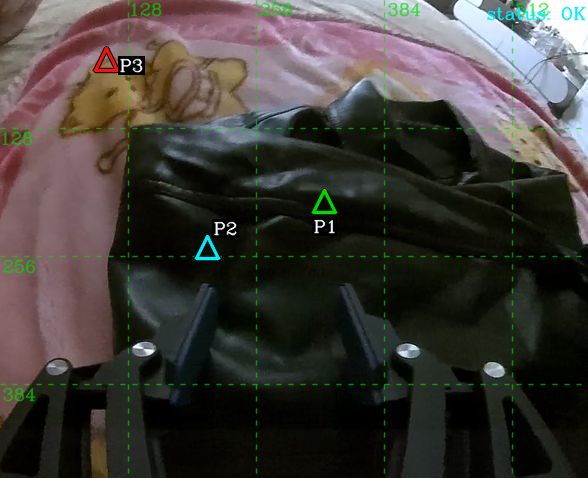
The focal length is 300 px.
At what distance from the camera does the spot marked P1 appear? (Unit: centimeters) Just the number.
16.3
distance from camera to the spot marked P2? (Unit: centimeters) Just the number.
14.2
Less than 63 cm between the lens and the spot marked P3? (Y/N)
Y
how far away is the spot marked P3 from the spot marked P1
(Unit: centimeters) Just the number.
32.9
